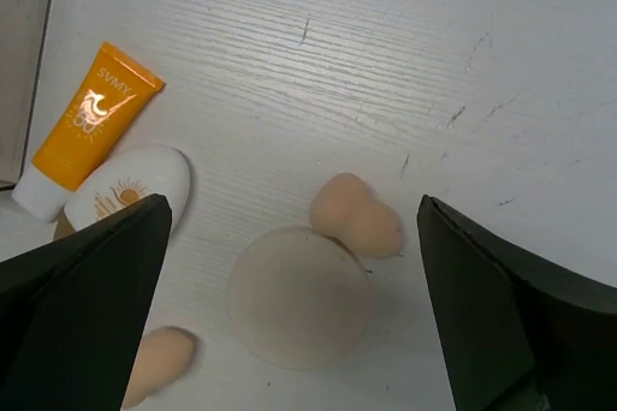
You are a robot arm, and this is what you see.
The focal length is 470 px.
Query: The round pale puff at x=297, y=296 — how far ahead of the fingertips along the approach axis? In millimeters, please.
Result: ~37 mm
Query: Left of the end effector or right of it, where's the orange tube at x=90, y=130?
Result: left
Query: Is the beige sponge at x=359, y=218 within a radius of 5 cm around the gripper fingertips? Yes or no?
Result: no
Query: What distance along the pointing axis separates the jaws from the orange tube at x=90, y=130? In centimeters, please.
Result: ~11.3 cm
